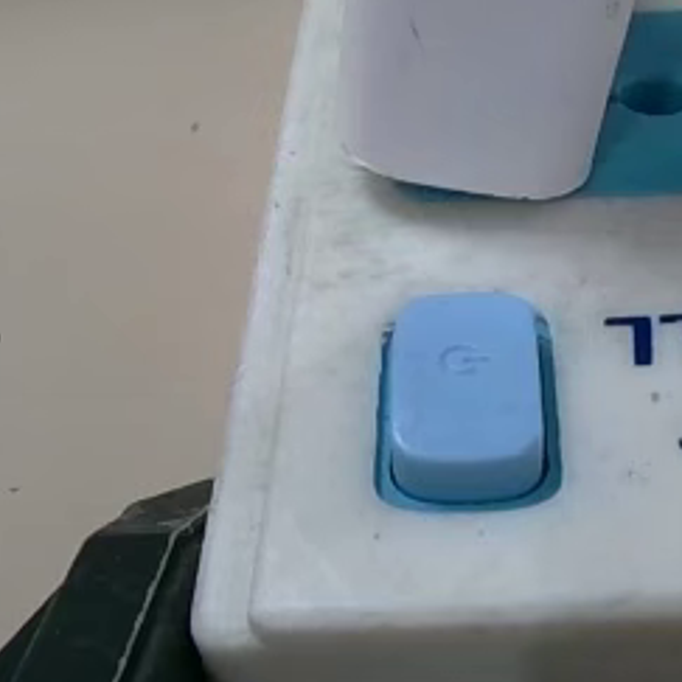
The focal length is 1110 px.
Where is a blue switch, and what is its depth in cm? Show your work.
Position in the image: (464, 394)
Edge pixels: (385, 398), (543, 398)
Apparent size = 543 − 385 = 158 px
Real size ≈ 1.1 cm
Depth = focal length × real size / apparent size = 1110 × 1.1 / 158 = 7.7 cm
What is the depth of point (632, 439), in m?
0.077
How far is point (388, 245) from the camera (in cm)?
9.2
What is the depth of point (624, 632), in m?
0.069
